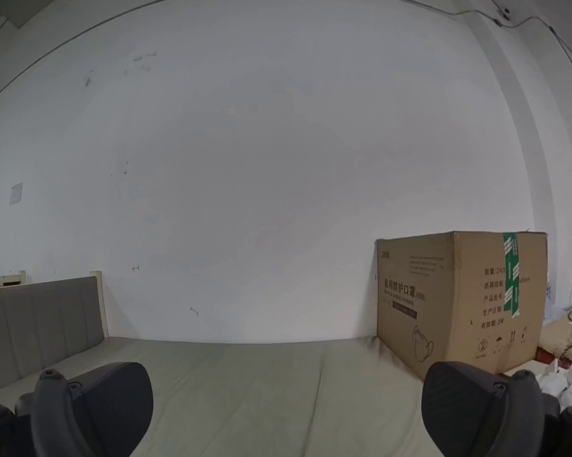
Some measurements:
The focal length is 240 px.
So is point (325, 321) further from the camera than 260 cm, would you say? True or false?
False.
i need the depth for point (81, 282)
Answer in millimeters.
Around 932 mm.
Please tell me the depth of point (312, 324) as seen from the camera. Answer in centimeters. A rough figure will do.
Around 112 cm.
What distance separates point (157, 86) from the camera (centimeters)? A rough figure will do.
Around 124 cm.
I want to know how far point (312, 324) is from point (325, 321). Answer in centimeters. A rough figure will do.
Around 6 cm.
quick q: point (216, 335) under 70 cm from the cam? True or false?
False.
